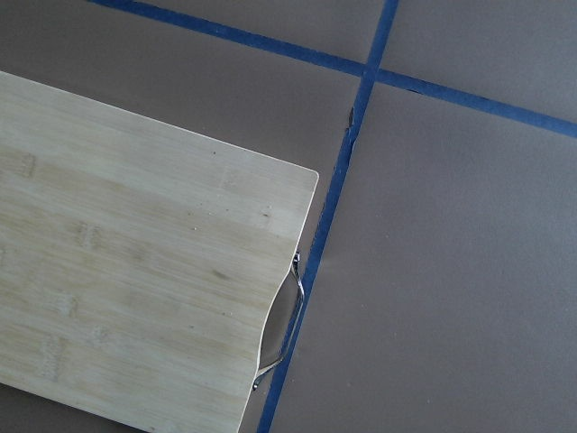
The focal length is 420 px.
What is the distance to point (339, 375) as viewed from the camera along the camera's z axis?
1.118 ft

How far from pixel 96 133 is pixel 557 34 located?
36.3 centimetres

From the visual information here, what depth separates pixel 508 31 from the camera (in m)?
0.319

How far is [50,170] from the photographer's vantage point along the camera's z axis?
12.67 inches

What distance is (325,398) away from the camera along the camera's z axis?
0.342 meters

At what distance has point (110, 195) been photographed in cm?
32.2

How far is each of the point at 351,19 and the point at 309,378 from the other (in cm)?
28.8

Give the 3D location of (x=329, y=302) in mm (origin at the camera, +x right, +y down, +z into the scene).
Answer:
(33, 71, 337)

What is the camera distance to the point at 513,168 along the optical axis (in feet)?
1.069

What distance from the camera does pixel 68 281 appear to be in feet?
1.067

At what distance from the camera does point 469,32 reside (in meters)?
0.320

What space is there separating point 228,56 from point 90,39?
0.111 metres

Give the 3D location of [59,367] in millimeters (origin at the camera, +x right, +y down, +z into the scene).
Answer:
(-183, 121, 329)

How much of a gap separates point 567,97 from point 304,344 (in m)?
0.283

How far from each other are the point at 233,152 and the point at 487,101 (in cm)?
20.1

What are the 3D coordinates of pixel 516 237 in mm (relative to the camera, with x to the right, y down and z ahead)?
(180, 18, 330)

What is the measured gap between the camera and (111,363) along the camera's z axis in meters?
0.328

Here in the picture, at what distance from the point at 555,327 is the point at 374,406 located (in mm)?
159
